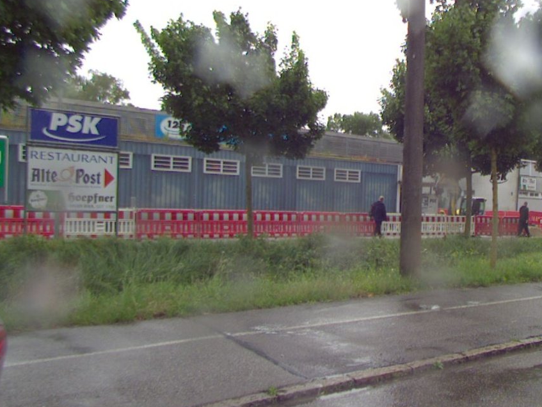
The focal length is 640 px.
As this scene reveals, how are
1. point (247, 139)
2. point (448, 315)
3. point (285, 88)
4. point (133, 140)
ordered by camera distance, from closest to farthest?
point (448, 315) → point (285, 88) → point (247, 139) → point (133, 140)

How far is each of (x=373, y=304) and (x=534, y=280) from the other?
16.6 ft

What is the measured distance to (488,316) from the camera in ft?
27.3

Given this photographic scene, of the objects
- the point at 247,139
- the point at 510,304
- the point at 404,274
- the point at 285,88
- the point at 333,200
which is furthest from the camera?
the point at 333,200

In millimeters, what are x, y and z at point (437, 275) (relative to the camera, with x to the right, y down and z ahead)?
(3056, 1265, 11357)

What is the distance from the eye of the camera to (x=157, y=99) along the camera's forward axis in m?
18.0

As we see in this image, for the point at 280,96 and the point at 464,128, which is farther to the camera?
the point at 280,96

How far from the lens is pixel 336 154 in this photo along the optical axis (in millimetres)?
40494

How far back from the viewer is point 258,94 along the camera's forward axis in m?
16.7

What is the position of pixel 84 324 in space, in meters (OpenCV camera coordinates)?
(-2.13, 1.35, 7.71)

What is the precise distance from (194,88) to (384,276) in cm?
1039

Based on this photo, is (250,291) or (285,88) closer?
(250,291)

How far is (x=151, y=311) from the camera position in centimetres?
833

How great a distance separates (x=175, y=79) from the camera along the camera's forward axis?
17.9 metres

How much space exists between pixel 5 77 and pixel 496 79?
9.23 metres

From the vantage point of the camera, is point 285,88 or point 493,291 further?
point 285,88

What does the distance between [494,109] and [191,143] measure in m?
8.91

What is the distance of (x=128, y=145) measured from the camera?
32.8 metres

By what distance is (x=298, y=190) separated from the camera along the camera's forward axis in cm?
3845

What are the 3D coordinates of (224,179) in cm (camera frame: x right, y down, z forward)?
(-248, -124, 3557)

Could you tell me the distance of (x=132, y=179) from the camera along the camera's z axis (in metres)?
33.1

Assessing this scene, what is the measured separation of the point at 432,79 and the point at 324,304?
5624mm

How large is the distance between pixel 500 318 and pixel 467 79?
18.3ft
